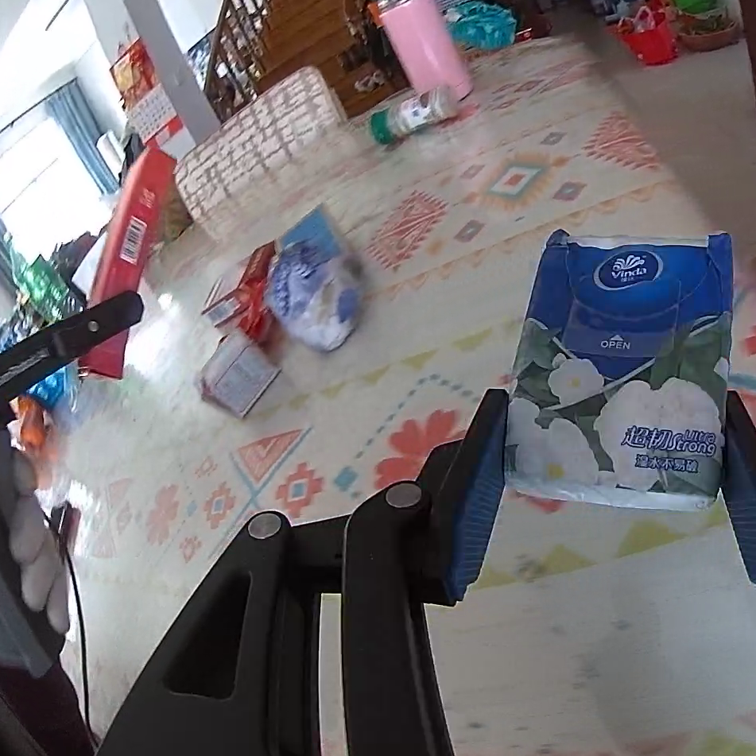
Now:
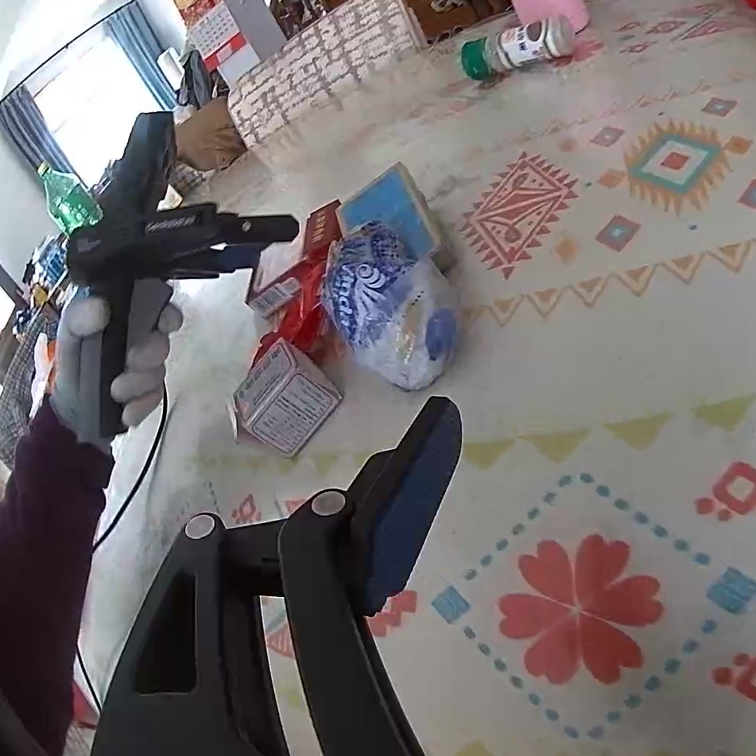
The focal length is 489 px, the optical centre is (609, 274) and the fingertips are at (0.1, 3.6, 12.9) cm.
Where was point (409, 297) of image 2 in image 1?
[325, 281]
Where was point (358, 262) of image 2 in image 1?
[291, 263]
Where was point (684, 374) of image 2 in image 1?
[500, 305]
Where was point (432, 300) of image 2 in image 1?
[341, 282]
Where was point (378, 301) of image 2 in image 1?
[304, 285]
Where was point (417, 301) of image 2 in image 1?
[331, 283]
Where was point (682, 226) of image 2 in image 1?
[512, 219]
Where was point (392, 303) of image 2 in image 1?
[314, 286]
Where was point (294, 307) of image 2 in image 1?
[245, 312]
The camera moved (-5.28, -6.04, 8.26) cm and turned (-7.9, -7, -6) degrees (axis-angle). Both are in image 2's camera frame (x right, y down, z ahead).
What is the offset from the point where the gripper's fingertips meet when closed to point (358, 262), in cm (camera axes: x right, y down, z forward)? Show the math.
In image 1: (291, 263)
Lens distortion: too large to triangulate
Estimated depth: about 20.6 cm
Right of the camera: about -11.6 cm
Down from the camera: about -0.5 cm
From the fingertips = (right, down, depth) - fingertips = (-11.6, -0.5, 20.6) - (0.1, 3.6, 12.9) = (-11.7, -4.1, 7.7) cm
If I closed now, would that point be between the fingertips? no
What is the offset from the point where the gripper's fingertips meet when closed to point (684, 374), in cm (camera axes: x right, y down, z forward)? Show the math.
In image 1: (500, 305)
Lens distortion: small
Without the rotation = (500, 305) rotated by (7.9, 7, 6) degrees = (562, 229)
Parallax in y = 229 - 374 = -145 px
Pixels from centre = 229 - 274 = -45 px
Depth = (focal length * move down - pixels from centre * move ahead) / parallax = (489 * (-6.04) - (-45) * 8.26) / (-145) = (-2953.56 - (-371.7)) / (-145) = -2581.86 / (-145) = 17.8 cm
Right of the camera = (x - centre x) * depth / focal length = (684 - 609) * 17.8 / 489 = 2.7 cm
Down from the camera = (y - centre y) * depth / focal length = (374 - 274) * 17.8 / 489 = 3.6 cm
From the fingertips = (right, down, depth) - fingertips = (2.7, 3.6, 17.8) - (0.1, 3.6, 12.9) = (2.6, 0.0, 4.9) cm
If I closed now, would that point be between the fingertips? no
